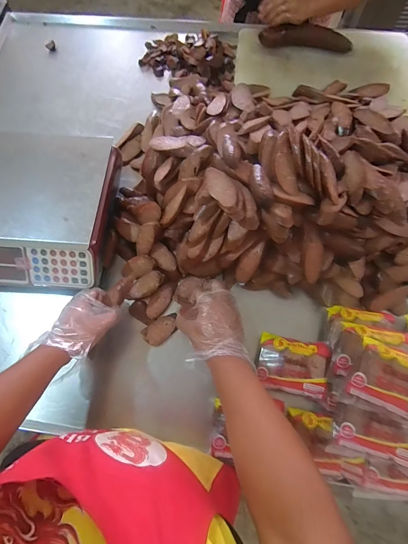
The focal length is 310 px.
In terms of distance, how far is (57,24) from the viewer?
923 millimetres

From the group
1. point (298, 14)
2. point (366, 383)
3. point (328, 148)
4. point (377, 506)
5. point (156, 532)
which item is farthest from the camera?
point (377, 506)

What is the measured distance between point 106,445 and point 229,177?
44.9 centimetres

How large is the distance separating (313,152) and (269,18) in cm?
46.8

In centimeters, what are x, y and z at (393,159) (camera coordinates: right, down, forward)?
(35.1, -20.8, 57.6)

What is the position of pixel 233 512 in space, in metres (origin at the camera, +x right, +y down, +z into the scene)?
(0.046, 0.377, 0.487)

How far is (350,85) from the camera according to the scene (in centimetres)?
75.6

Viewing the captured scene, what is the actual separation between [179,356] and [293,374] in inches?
8.51

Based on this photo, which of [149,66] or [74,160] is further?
[149,66]

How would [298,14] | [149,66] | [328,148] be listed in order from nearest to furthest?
[328,148] → [298,14] → [149,66]

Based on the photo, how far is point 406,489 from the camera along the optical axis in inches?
19.80

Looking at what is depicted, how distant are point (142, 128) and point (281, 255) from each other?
1.523ft

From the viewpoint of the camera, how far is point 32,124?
77.5 centimetres

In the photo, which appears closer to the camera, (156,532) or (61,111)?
(156,532)

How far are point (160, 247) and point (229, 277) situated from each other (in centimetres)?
15.8

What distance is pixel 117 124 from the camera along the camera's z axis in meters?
0.80

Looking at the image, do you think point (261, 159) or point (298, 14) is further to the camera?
point (298, 14)

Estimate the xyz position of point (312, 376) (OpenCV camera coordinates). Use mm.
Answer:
(191, 184, 547)

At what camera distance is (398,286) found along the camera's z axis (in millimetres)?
611

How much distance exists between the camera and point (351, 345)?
1.743 ft

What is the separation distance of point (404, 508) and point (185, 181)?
4.822ft

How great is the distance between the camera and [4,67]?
0.87 m

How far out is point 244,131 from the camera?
0.61 m
